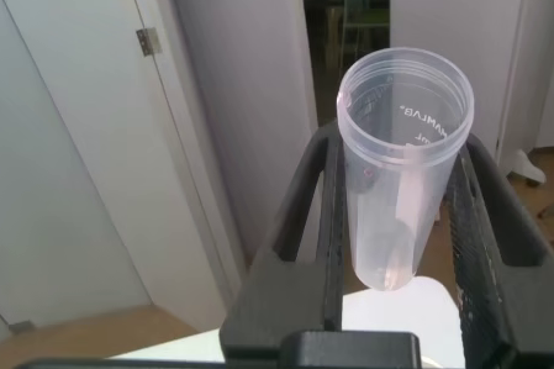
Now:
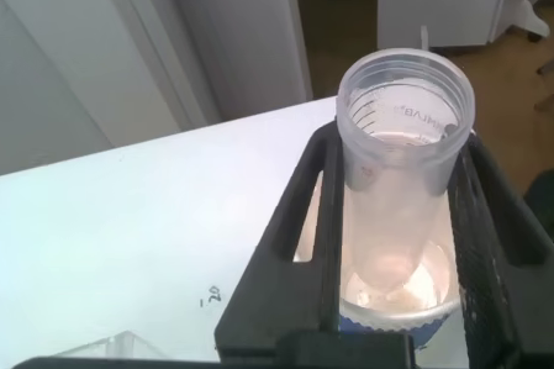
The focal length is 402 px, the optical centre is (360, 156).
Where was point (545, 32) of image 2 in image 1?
[542, 179]
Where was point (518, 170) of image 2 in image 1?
hidden
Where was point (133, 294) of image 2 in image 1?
out of view
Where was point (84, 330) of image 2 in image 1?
out of view
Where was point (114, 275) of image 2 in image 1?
out of view
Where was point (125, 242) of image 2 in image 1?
out of view
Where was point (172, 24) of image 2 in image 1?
[219, 189]
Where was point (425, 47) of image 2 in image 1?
hidden
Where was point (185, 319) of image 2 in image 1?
out of view
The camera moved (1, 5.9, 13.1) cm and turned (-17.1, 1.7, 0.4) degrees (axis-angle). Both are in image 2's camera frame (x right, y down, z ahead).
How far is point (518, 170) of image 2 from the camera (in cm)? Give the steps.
Match in image 1: hidden, so can't triangulate
Depth ≈ 110.1 cm
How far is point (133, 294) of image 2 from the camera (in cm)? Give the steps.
Match in image 1: out of view, so can't triangulate
Depth ≈ 21.5 cm
